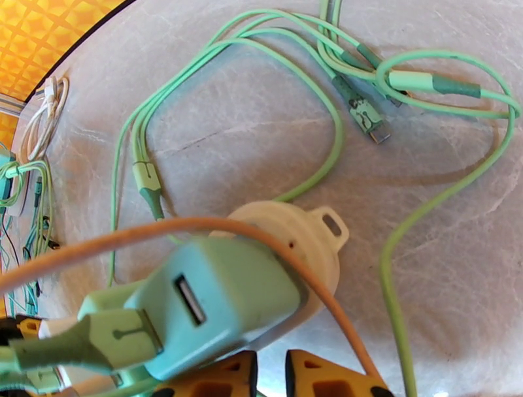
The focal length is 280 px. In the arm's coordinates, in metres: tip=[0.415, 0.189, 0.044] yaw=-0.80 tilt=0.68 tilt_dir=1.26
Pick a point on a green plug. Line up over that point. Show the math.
Green plug: pixel (222, 293)
Where the gripper would land: (302, 325)
Offset right in the picture ≈ -0.002 m
Offset up in the picture ≈ 0.027 m
Picture right, in the arm's axes = (cos(yaw), sin(yaw)) = (cos(-0.80), sin(-0.80)) = (0.697, -0.717)
Picture up, in the arm's axes = (-sin(yaw), cos(yaw)) = (0.717, 0.697)
Move = offset right * picture right + offset up * picture up = -0.002 * (0.697, -0.717) + 0.027 * (0.717, 0.697) = (0.018, 0.020) m
New position = tip + move = (0.415, 0.189) + (0.018, 0.020) = (0.433, 0.209) m
Distance to move = sqrt(0.018^2 + 0.020^2) = 0.027 m
Lined up already (within 0.02 m)? 0.027 >= 0.02, so no
